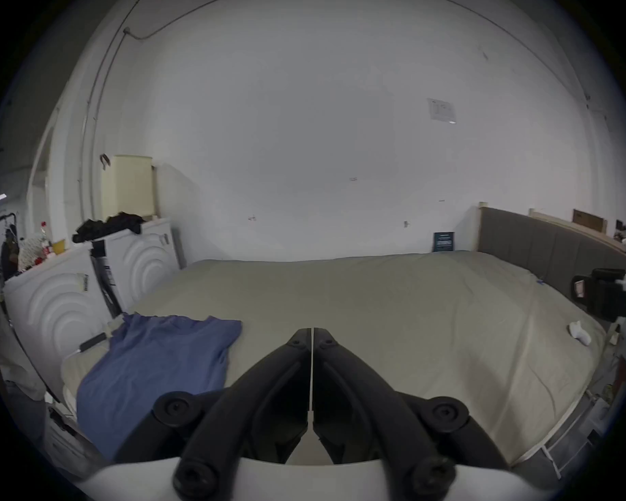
The estimated depth of the spot at pixel (422, 315) from the camera is 21 in.
The estimated depth of the spot at pixel (355, 85) from the camera is 35 in.
The estimated depth of the spot at pixel (393, 205) from the camera is 44 in.
The estimated depth of the spot at pixel (244, 160) from the camera is 42 in.
The estimated depth of the spot at pixel (424, 248) from the camera is 46 in.
The estimated depth of the spot at pixel (260, 158) from the camera is 42 in.
From the lens, the spot at pixel (177, 125) is about 39 in away.
distance from the spot at pixel (177, 125) to the spot at pixel (393, 205) is roughly 65 in
